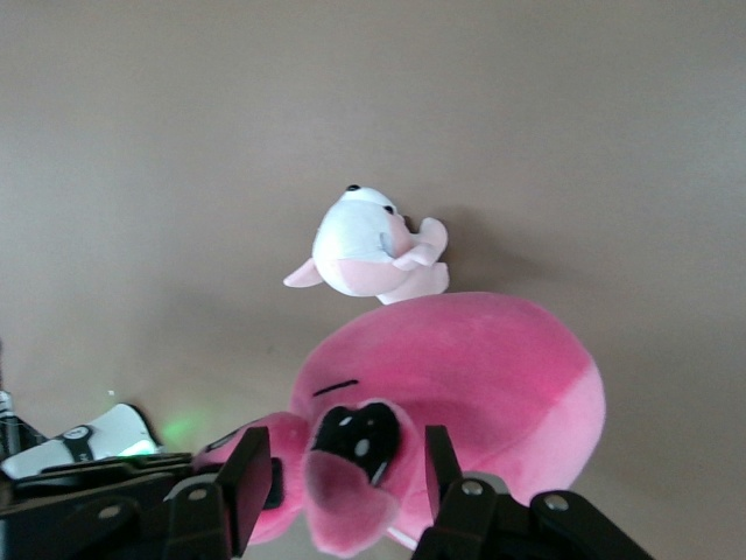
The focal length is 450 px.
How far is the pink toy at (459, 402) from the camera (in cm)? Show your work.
True size: about 14.6 cm
Endpoints: (283, 469), (587, 354)
Size in the image = sqrt((587 - 283)^2 + (469 - 354)^2) = 325 px
Depth = focal length * true size / size in the image = 450 * 14.6 / 325 = 20.2 cm
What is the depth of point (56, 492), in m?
0.18
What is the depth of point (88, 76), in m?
0.88
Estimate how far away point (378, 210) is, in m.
0.45
